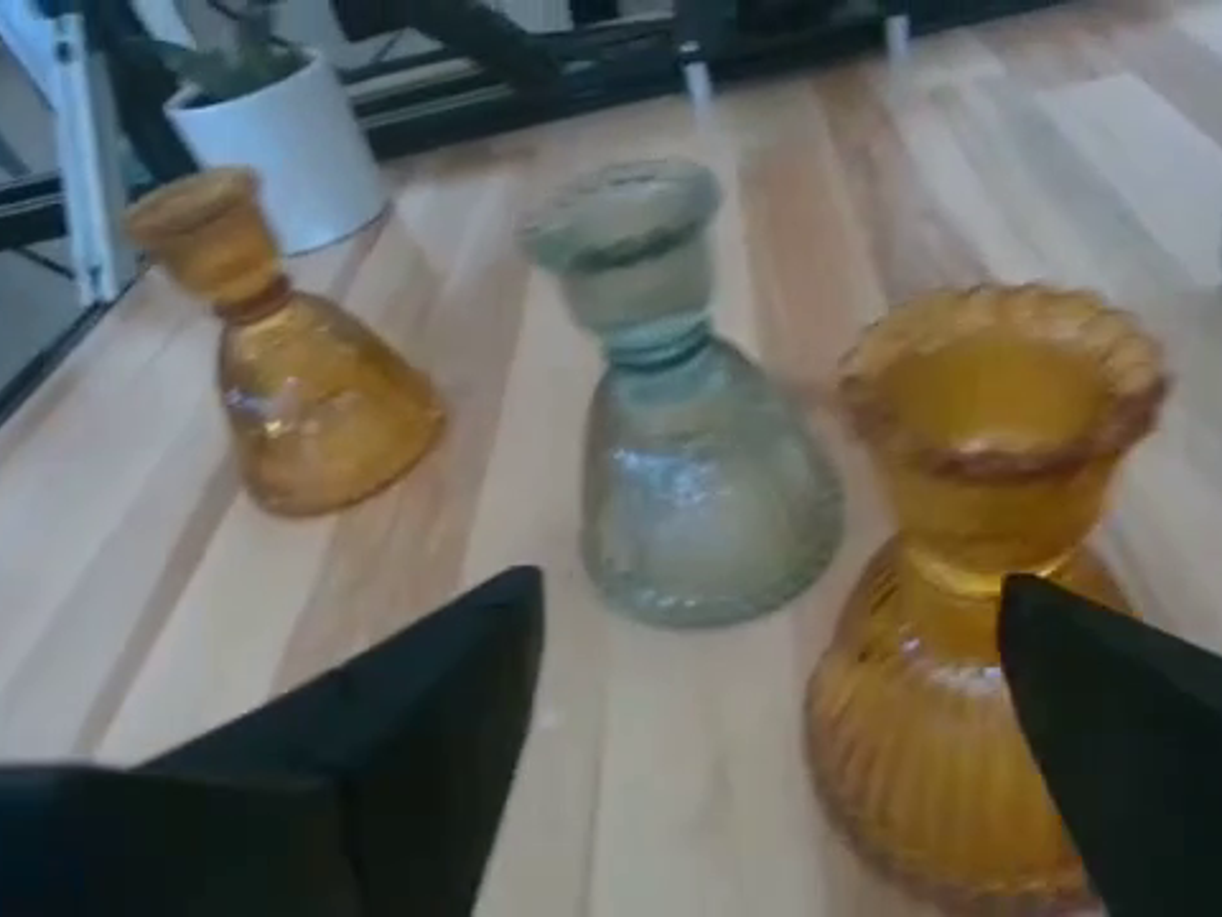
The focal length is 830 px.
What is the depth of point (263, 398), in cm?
24.5
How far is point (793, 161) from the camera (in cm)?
35.8
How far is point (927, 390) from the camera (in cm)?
10.2
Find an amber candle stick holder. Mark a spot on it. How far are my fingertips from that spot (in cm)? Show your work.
Where the fingertips would meet: at (776, 606), depth ≈ 10.9 cm
Amber candle stick holder: at (334, 416), depth ≈ 24.9 cm
Forward = object depth - fingertip depth = 24.9 - 10.9 = 14.0 cm
Right of the fingertips ≈ -11.9 cm
Down from the fingertips ≈ -3.3 cm
Total distance = √(forward² + right² + down²) = √(14.0² + (-11.9)² + (-3.3)²) = 18.7 cm
